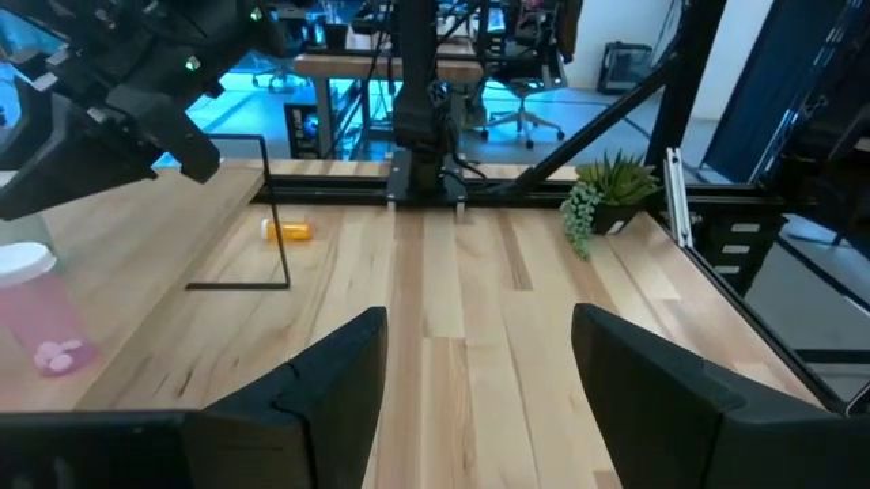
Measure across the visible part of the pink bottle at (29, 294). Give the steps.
Real span ≈ 6.5 cm
Edge pixels: (7, 244), (64, 374)
Span in the image = √((64 - 7)² + (374 - 244)²) = 142 px
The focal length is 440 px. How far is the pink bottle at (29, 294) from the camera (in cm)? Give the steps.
Distance = focal length × real span / span in the image = 440 × 6.5 / 142 = 20.1 cm
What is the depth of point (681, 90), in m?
0.616
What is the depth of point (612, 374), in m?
0.086
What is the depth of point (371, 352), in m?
0.088
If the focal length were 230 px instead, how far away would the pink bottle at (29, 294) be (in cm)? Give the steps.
Distance = focal length × real span / span in the image = 230 × 6.5 / 142 = 10.5 cm
